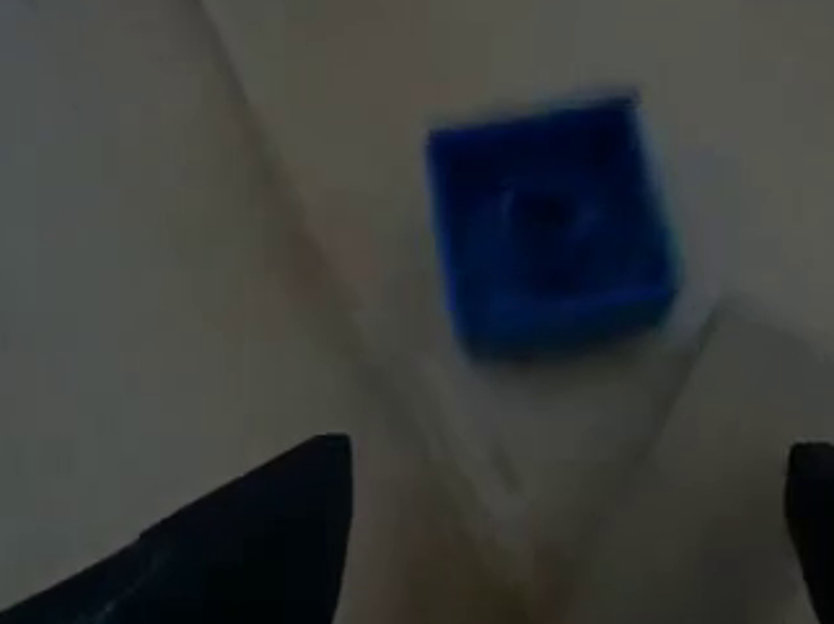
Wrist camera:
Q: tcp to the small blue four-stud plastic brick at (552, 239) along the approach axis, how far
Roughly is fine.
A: approx. 3cm
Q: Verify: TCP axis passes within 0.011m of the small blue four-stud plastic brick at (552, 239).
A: no
